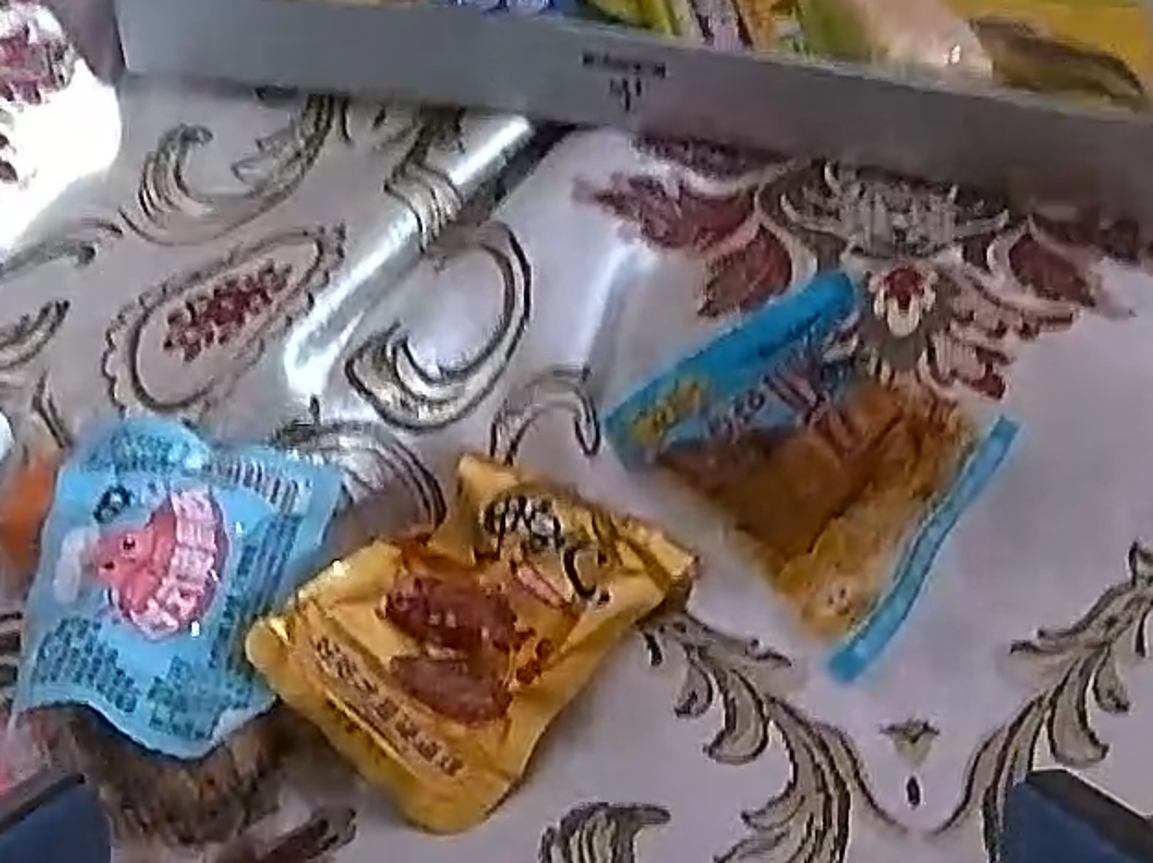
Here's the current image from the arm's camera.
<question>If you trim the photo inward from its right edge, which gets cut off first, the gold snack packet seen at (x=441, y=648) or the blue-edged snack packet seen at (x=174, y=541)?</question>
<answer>The gold snack packet.</answer>
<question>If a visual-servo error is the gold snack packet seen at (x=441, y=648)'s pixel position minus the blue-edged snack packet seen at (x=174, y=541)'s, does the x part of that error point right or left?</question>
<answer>Right.</answer>
